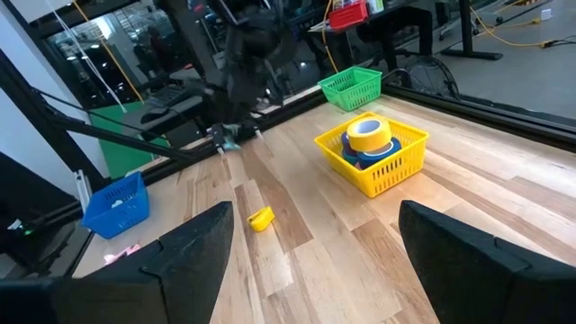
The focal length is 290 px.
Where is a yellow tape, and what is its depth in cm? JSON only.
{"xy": [369, 130], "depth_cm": 42.8}
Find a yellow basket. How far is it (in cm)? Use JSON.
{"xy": [391, 171], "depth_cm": 38.6}
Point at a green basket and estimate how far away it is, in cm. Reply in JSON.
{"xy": [351, 88], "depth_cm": 66.2}
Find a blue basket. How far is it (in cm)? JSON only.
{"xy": [109, 220], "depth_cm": 56.8}
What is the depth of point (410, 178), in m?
0.41
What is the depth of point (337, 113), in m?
0.70
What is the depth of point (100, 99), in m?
3.24
